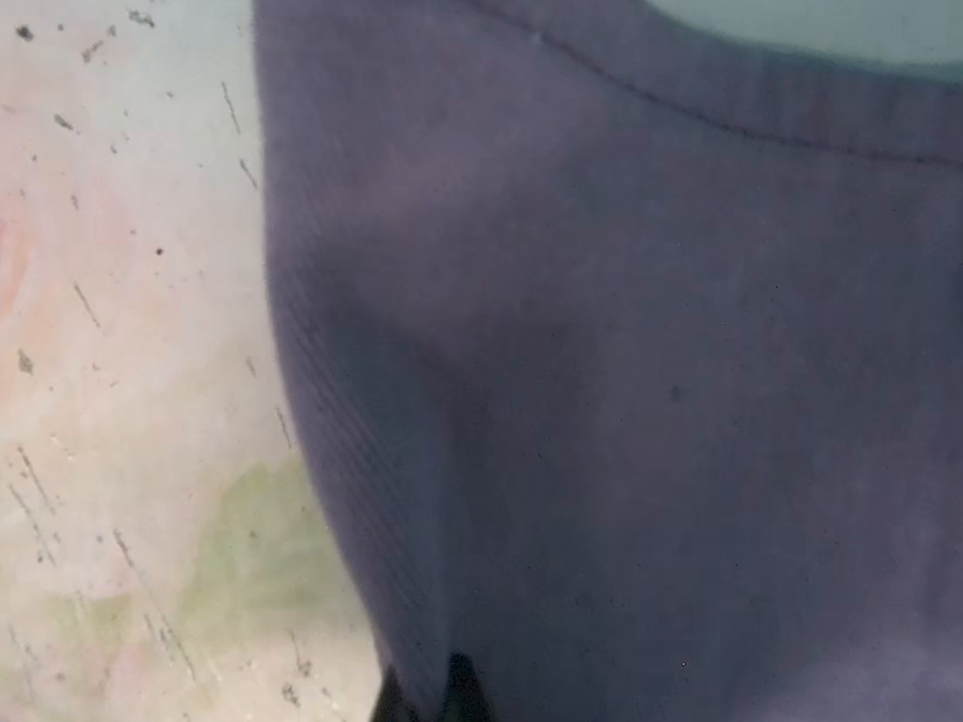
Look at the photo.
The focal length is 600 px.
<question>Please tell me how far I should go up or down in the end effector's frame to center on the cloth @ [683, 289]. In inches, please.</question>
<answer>1.8 in up.</answer>
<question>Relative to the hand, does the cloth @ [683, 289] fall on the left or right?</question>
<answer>Right.</answer>
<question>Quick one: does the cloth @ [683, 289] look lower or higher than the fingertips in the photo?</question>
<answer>Higher.</answer>
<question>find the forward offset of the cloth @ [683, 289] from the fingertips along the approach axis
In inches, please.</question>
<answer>1.5 in.</answer>
